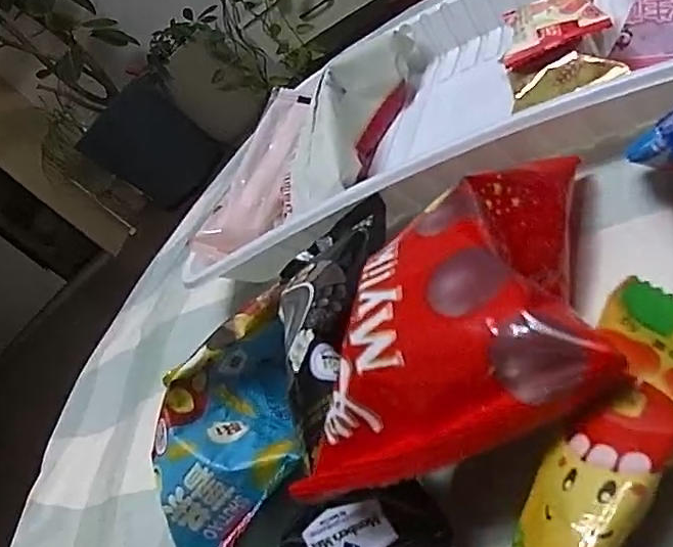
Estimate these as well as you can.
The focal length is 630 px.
Pixel <46, 374> has a depth from the camera of 2.74 m.
The distance between the camera and the red bag @ <453, 366> comes out to 0.11 m.
The camera sees pixel <179, 30> at a depth of 2.07 m.
The distance from the camera to pixel <245, 537> is 0.20 m.
